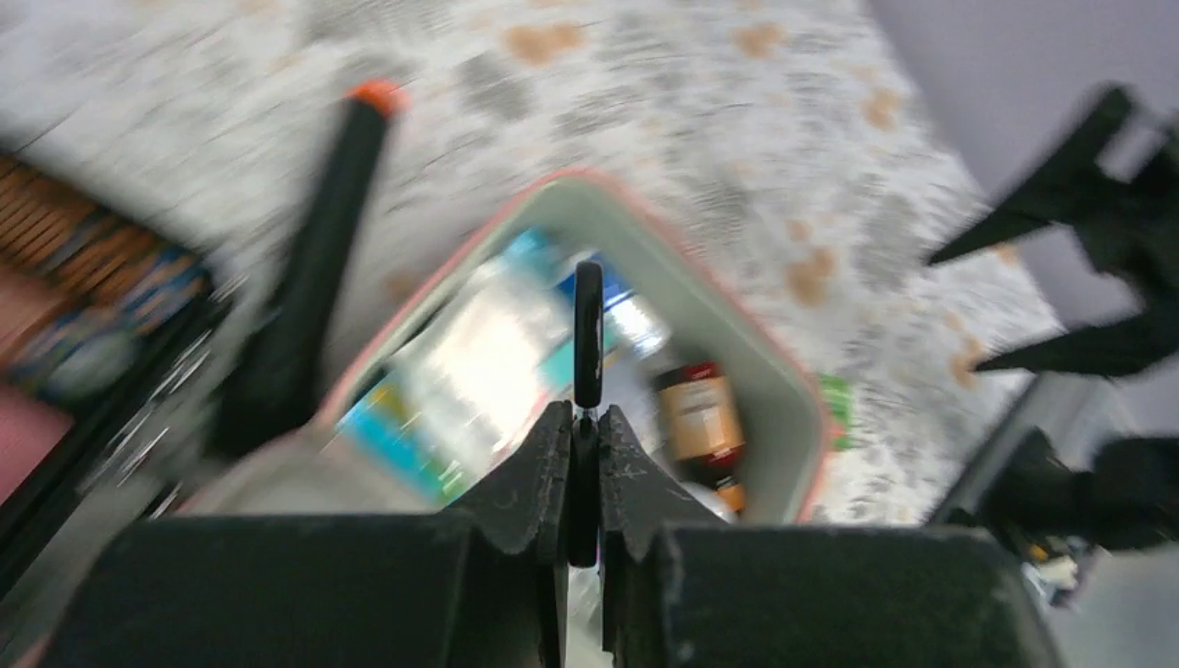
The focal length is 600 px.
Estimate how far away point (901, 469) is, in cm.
53.7
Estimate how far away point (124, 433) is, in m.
0.264
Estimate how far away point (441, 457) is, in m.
0.326
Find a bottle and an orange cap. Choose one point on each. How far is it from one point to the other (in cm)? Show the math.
Bottle: at (694, 388), depth ≈ 39.7 cm
Orange cap: at (378, 91), depth ≈ 38.0 cm
Gap in the image plane ≈ 28.0 cm
Depth gap = 39.7 − 38.0 = 1.7 cm
Total distance = √(gap in the image plane² + depth gap²) = √(28.0² + 1.7²) = 28.1 cm
